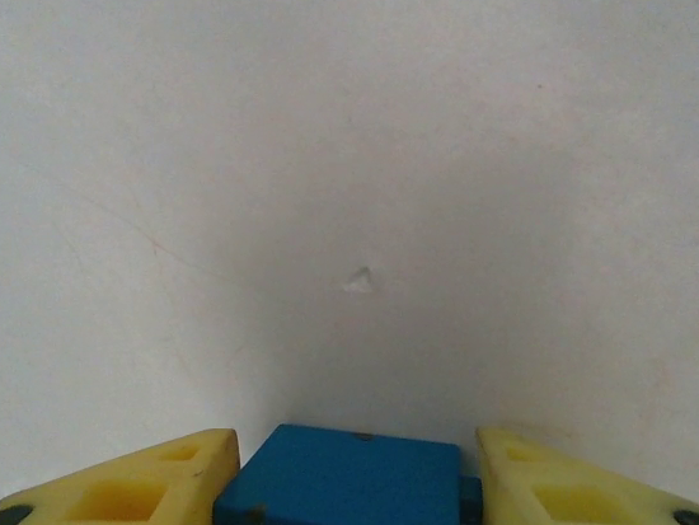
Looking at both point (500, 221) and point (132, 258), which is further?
point (132, 258)

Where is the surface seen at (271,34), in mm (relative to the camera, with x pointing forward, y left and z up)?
(100, 16, 45)

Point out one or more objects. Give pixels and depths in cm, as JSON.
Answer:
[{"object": "blue lego", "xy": [342, 511], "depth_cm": 7.6}]

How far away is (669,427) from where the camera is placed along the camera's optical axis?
8.9 centimetres

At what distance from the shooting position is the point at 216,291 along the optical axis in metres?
0.109

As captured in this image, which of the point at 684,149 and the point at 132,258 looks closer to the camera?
the point at 684,149

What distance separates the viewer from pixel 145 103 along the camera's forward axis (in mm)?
109

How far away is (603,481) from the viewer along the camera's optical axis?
0.233ft

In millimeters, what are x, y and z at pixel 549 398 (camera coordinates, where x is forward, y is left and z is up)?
(93, -38, -26)

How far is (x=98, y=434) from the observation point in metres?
0.121

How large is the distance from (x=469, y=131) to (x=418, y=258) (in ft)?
0.083

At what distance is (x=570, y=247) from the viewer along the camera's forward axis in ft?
0.294

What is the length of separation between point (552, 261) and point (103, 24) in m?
0.106

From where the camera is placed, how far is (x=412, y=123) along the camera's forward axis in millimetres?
95

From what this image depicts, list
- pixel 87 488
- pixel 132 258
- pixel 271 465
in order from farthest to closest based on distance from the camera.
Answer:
pixel 132 258, pixel 271 465, pixel 87 488

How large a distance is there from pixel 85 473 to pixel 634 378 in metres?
0.092

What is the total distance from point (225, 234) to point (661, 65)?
0.086 metres

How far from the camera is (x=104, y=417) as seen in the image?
0.394 feet
